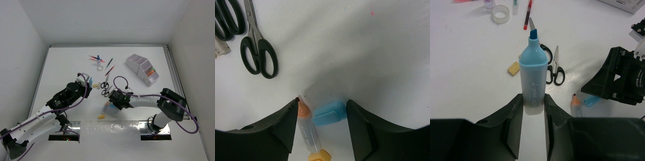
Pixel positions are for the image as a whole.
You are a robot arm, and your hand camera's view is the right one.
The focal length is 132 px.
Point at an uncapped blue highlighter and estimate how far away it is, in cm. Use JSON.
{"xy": [533, 70], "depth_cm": 10.4}
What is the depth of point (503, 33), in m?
0.368
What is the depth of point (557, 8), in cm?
40.6
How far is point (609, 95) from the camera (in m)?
0.246
